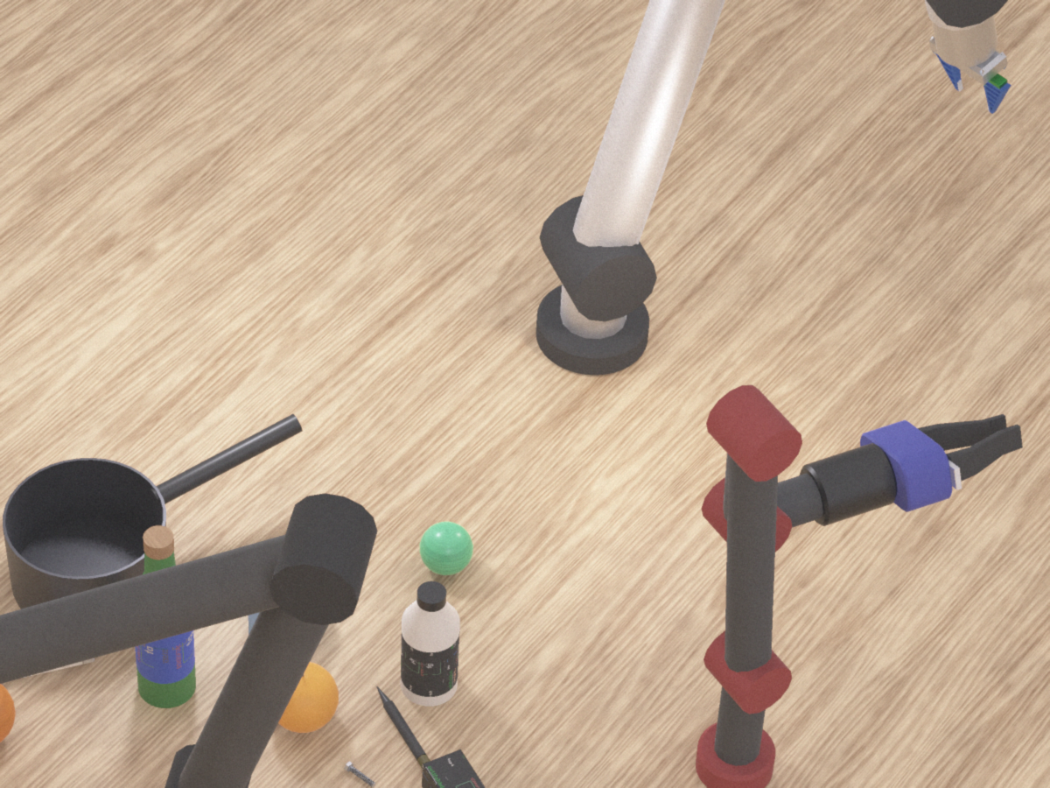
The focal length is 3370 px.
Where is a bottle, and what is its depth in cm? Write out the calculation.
Location: (430, 647)
Edge pixels: (402, 642), (458, 644)
Span in the image = √((458 − 402)² + (644 − 642)²) = 56 px
Actual span ≈ 5.8 cm
Distance from the camera = focal length × actual span / span in the image = 3370 × 5.8 / 56 = 349.0 cm
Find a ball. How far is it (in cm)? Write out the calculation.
Location: (446, 548)
Edge pixels: (420, 548), (472, 548)
Span in the image = 472 − 420 = 52 px
Actual span ≈ 5.6 cm
Distance from the camera = focal length × actual span / span in the image = 3370 × 5.6 / 52 = 362.9 cm
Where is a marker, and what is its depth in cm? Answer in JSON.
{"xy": [403, 729], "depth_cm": 343.6}
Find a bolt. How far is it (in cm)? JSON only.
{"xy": [359, 774], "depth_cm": 340.0}
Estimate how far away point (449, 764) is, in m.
3.373
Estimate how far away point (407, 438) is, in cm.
373.6
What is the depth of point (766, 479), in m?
3.049
